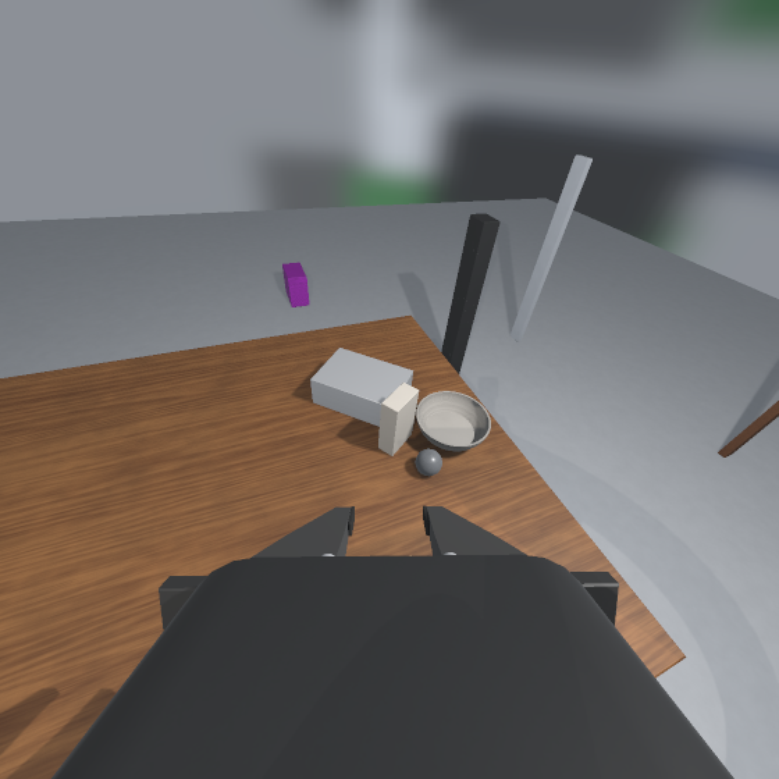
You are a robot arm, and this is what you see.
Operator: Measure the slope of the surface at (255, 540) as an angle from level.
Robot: 0 deg
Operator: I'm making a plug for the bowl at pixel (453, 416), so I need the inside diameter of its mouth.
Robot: 115 mm
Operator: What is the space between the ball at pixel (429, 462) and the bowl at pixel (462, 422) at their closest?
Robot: 11 mm
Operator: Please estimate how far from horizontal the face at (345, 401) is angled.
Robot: 90 deg
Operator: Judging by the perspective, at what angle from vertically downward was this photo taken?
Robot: 47 deg
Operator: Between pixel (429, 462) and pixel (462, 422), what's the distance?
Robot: 130 mm
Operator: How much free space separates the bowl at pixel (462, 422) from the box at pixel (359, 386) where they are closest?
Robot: 33 mm
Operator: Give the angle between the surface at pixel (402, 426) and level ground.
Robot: 90 deg
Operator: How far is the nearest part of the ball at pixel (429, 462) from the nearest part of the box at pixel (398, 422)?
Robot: 36 mm
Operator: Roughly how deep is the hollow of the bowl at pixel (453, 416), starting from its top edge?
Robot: 32 mm
